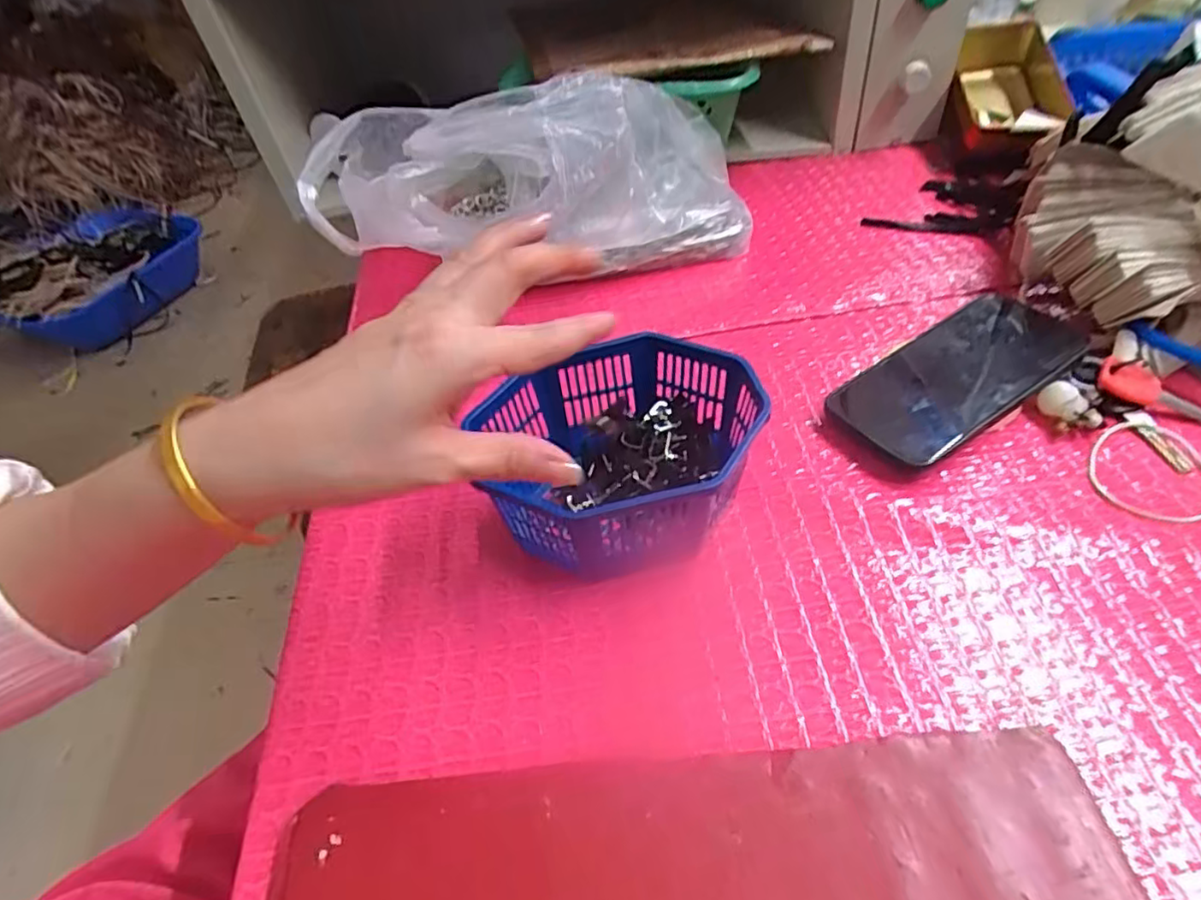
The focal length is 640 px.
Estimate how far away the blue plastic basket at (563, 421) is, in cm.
34.8
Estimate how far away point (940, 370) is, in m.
0.40
